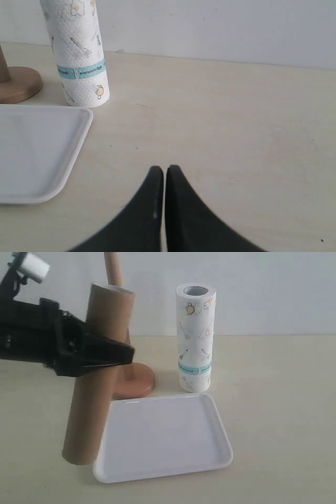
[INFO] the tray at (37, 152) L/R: left
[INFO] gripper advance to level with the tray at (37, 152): 23.1 cm
